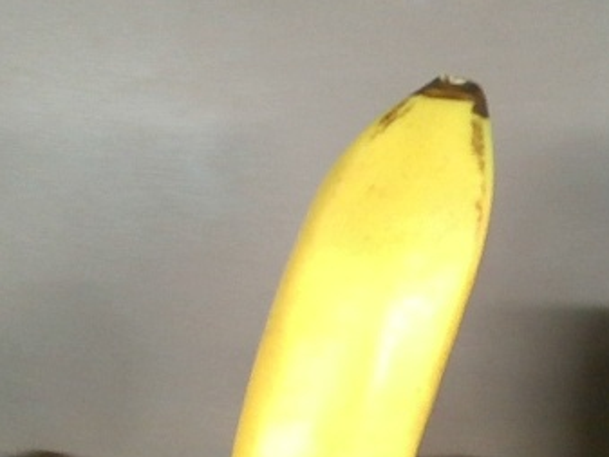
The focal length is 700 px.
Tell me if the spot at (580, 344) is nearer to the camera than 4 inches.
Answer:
No
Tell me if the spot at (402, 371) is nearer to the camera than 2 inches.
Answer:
No
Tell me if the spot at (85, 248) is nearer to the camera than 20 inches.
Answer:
Yes
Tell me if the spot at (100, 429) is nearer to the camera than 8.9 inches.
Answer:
No
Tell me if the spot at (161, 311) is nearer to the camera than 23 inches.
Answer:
Yes
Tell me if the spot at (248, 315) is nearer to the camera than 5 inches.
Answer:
No
